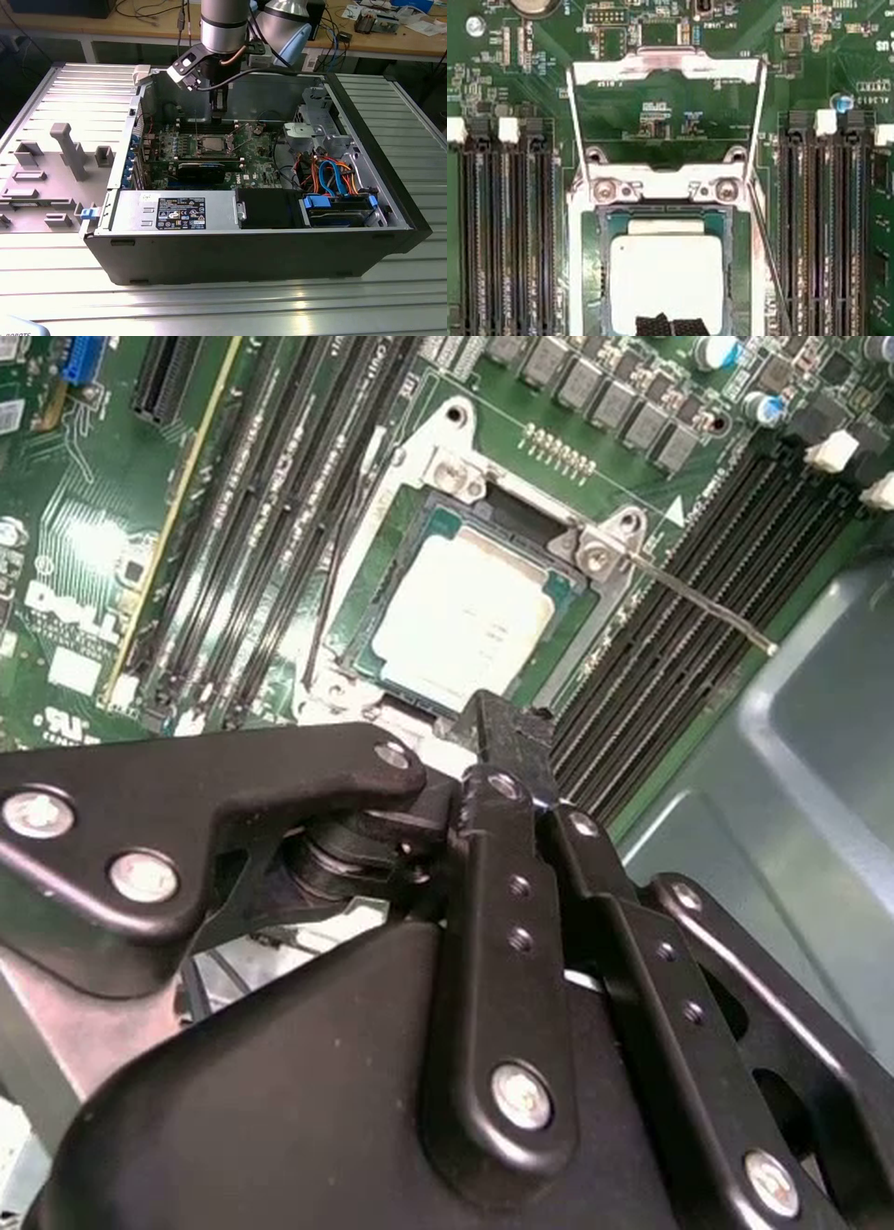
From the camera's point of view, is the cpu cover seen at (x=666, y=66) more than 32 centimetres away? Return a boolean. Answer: False
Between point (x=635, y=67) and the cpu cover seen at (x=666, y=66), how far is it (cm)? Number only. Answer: 1.1
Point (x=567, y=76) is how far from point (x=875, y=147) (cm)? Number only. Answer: 11.6
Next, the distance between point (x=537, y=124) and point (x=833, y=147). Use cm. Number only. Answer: 11.0
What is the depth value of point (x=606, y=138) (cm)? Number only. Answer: 23.0
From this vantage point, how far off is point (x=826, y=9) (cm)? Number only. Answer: 22.6
